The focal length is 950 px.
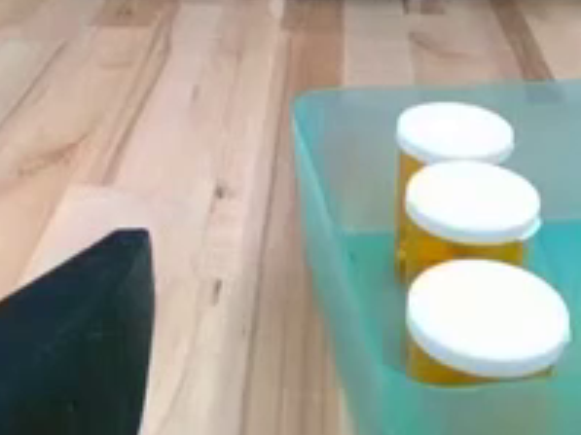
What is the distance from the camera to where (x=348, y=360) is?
315 millimetres

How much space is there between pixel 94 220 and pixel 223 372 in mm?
121

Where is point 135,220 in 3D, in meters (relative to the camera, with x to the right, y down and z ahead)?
(-0.072, 0.000, 0.444)

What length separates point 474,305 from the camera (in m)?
0.278

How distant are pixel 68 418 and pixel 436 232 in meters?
0.251

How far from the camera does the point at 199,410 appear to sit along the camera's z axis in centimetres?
34.2

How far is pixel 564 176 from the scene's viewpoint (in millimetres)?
434

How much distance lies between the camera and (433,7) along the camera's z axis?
70.7 cm

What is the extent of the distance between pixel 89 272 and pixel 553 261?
0.355 meters

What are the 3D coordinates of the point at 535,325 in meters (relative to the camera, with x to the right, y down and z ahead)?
(0.069, 0.030, 0.271)

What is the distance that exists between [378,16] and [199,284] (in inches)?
13.66

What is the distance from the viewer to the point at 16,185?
46.8 cm

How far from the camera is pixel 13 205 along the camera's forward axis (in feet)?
1.485

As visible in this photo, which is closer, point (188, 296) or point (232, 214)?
point (188, 296)

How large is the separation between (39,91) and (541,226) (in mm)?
304

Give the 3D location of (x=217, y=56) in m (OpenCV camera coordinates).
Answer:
(-0.048, -0.106, 0.613)

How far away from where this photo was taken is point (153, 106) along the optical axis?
0.546m

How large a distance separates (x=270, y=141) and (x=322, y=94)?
120 millimetres

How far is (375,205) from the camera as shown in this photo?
423 millimetres
